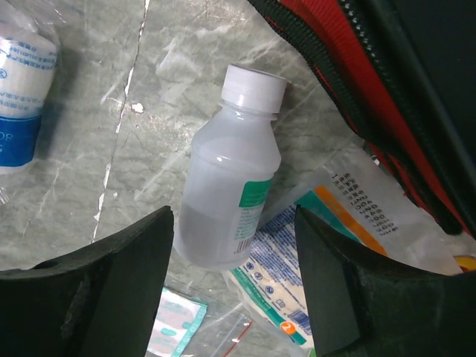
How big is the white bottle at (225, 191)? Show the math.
Real size ≈ 9.9 cm
Endpoints: (207, 267), (256, 70)
Apparent size = √((256 − 207)² + (267 − 70)²) = 203 px
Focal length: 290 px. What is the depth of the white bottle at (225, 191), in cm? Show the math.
Depth = focal length × real size / apparent size = 290 × 9.9 / 203 = 14.1 cm
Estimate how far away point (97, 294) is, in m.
0.073
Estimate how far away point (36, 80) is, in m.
0.149
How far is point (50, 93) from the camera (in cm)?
17.4
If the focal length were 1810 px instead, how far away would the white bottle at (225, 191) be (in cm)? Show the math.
Depth = focal length × real size / apparent size = 1810 × 9.9 / 203 = 88.3 cm
